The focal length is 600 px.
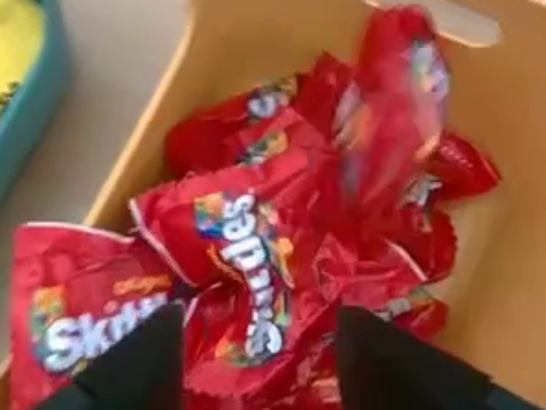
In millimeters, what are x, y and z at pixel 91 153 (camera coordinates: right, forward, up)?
(-76, 242, 21)

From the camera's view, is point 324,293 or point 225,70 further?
point 225,70

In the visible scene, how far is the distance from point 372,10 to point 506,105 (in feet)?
0.182

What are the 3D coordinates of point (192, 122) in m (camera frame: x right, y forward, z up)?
(-0.030, 0.218, 0.030)

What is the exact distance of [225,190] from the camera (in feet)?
0.638

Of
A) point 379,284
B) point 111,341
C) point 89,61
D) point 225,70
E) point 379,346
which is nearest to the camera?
point 379,346

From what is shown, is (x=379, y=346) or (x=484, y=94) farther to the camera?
(x=484, y=94)

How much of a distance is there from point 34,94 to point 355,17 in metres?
0.113

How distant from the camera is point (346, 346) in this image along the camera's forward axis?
0.100 m

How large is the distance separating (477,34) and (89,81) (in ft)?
0.497

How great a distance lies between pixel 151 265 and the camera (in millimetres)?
183

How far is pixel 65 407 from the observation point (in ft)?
0.207

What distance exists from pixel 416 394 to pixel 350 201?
0.400 feet

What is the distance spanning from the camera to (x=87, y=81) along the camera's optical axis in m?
0.249

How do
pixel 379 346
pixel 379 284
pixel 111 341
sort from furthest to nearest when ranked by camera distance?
pixel 379 284 → pixel 111 341 → pixel 379 346

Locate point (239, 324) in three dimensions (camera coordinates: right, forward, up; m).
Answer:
(-0.010, 0.180, -0.036)

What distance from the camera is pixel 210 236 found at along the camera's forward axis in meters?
0.185

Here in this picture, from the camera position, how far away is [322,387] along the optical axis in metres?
0.194

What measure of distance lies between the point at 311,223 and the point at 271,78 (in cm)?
7.3

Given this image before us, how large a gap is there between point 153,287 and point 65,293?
0.027 metres

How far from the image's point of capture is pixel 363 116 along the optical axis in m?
0.191

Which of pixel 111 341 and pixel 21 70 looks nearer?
pixel 111 341

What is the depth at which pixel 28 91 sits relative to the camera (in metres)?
0.192
